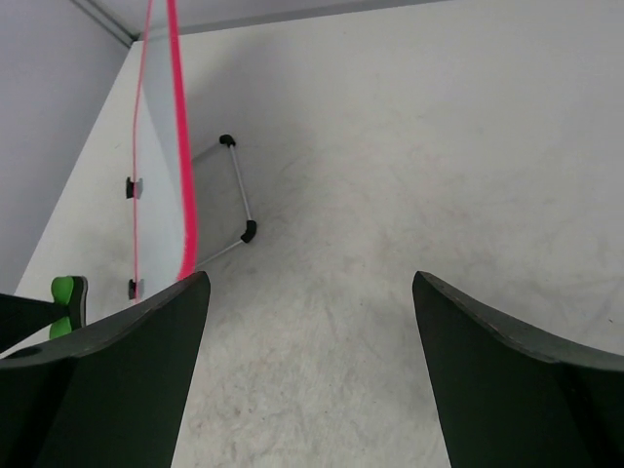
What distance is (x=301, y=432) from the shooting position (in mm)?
328

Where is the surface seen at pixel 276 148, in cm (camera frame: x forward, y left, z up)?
(44.3, 4.3, 10.5)

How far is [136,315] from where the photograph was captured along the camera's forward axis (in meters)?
0.099

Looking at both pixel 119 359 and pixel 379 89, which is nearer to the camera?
pixel 119 359

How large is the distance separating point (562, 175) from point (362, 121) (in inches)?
7.53

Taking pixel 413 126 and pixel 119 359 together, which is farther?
pixel 413 126

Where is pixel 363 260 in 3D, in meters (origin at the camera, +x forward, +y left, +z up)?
(0.349, -0.046, -0.020)

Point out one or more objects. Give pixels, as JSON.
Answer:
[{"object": "thin wire stand", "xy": [243, 194]}]

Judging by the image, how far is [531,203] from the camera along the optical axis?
0.299 metres

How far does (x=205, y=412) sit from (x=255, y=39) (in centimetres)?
47.9

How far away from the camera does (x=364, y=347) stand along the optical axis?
0.325m

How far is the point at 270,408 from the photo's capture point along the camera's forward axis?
1.137ft

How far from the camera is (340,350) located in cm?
33.4

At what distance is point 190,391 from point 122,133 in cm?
44.2

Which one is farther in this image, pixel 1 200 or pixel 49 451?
pixel 1 200

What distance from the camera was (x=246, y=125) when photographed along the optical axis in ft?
1.578

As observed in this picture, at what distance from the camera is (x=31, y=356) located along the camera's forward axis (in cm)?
7.0

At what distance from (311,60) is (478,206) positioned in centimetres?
27.8
